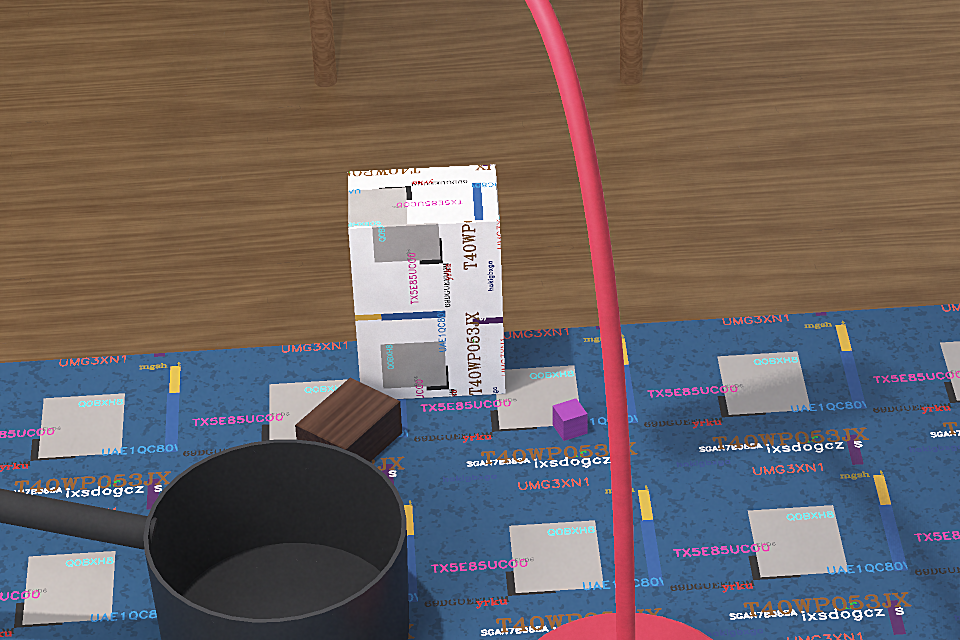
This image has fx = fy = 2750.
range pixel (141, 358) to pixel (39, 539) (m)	0.20
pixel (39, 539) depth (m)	1.91
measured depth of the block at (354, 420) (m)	1.95
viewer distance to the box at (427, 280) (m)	1.94
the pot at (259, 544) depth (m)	1.89
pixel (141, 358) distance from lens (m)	2.06
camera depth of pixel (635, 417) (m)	1.99
